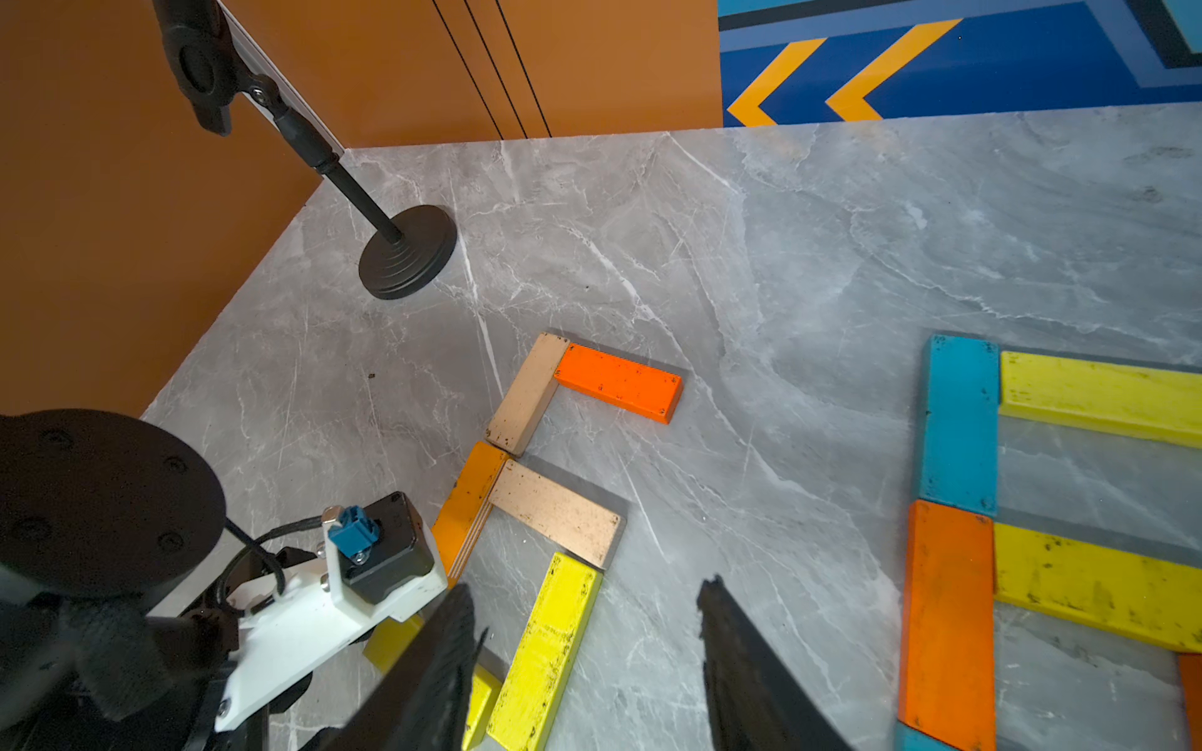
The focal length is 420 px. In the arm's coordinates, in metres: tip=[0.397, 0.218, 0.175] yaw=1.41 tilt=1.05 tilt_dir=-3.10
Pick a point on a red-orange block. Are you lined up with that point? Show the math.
Red-orange block: pixel (618, 383)
Spot straight below the gripper: (687, 632)
Error right in the image ≈ -0.029 m
Error up in the image ≈ 0.137 m
Image right, in the arm's axes = (cos(yaw), sin(yaw)) = (cos(1.41), sin(1.41)) = (0.160, 0.987)
Image up, in the arm's axes = (-sin(yaw), cos(yaw)) = (-0.987, 0.160)
Move = error right · image right + error up · image up = -0.029 · (0.160, 0.987) + 0.137 · (-0.987, 0.160) = (-0.140, -0.007) m
New position = tip + move = (0.397, 0.218) + (-0.140, -0.007) = (0.257, 0.211) m
Length of the move = √((-0.140)² + (-0.007)²) = 0.140 m
Lined up (within 0.02 m)? 0.140 ≥ 0.02, so no
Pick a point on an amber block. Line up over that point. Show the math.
Amber block: pixel (465, 507)
Spot straight below the gripper: (687, 632)
Error right in the image ≈ -0.137 m
Error up in the image ≈ 0.067 m
Image right, in the arm's axes = (cos(yaw), sin(yaw)) = (cos(1.41), sin(1.41)) = (0.160, 0.987)
Image up, in the arm's axes = (-sin(yaw), cos(yaw)) = (-0.987, 0.160)
Move = error right · image right + error up · image up = -0.137 · (0.160, 0.987) + 0.067 · (-0.987, 0.160) = (-0.088, -0.124) m
New position = tip + move = (0.397, 0.218) + (-0.088, -0.124) = (0.309, 0.094) m
Length of the move = √((-0.088)² + (-0.124)²) = 0.152 m
Lined up before the move (within 0.02 m)? 0.152 ≥ 0.02, so no
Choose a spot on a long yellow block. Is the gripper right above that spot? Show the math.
Long yellow block: pixel (552, 651)
Spot straight below the gripper: (687, 632)
Error right in the image ≈ -0.070 m
Error up in the image ≈ -0.009 m
Image right, in the arm's axes = (cos(yaw), sin(yaw)) = (cos(1.41), sin(1.41)) = (0.160, 0.987)
Image up, in the arm's axes = (-sin(yaw), cos(yaw)) = (-0.987, 0.160)
Move = error right · image right + error up · image up = -0.070 · (0.160, 0.987) + (-0.009) · (-0.987, 0.160) = (-0.002, -0.071) m
New position = tip + move = (0.397, 0.218) + (-0.002, -0.071) = (0.395, 0.147) m
Length of the move = √((-0.002)² + (-0.071)²) = 0.071 m
Lined up (within 0.02 m)? 0.071 ≥ 0.02, so no
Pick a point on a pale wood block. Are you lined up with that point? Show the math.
Pale wood block: pixel (527, 393)
Spot straight below the gripper: (687, 632)
Error right in the image ≈ -0.098 m
Error up in the image ≈ 0.140 m
Image right, in the arm's axes = (cos(yaw), sin(yaw)) = (cos(1.41), sin(1.41)) = (0.160, 0.987)
Image up, in the arm's axes = (-sin(yaw), cos(yaw)) = (-0.987, 0.160)
Move = error right · image right + error up · image up = -0.098 · (0.160, 0.987) + 0.140 · (-0.987, 0.160) = (-0.154, -0.074) m
New position = tip + move = (0.397, 0.218) + (-0.154, -0.074) = (0.243, 0.144) m
Length of the move = √((-0.154)² + (-0.074)²) = 0.171 m
Lined up (within 0.02 m)? 0.171 ≥ 0.02, so no
